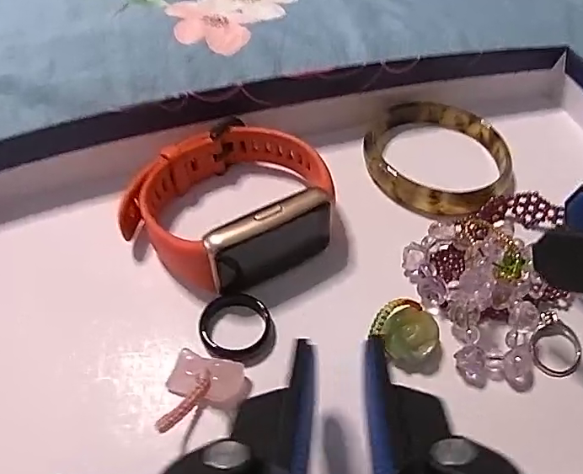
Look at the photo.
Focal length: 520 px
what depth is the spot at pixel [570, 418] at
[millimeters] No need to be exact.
About 138 mm.

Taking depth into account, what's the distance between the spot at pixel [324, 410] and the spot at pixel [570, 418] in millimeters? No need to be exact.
About 77 mm.

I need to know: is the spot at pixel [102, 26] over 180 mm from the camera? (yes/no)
Yes.

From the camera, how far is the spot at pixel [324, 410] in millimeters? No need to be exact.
About 143 mm.

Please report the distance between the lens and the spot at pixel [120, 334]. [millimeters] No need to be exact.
About 158 mm.

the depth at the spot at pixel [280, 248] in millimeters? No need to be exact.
About 164 mm.

